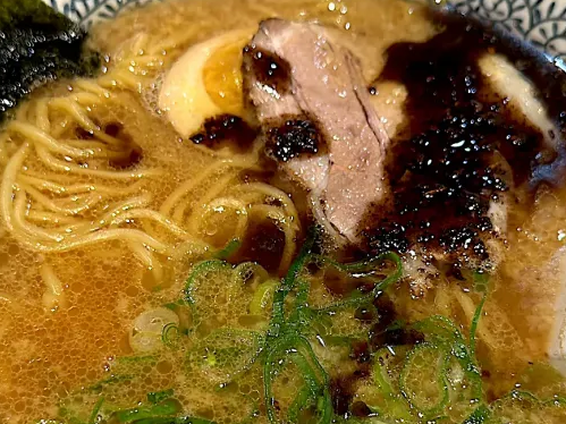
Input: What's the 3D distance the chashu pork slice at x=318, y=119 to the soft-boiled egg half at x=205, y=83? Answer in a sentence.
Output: In the real scene, the chashu pork slice at x=318, y=119 and the soft-boiled egg half at x=205, y=83 are separated by 0.032 m, point to point.
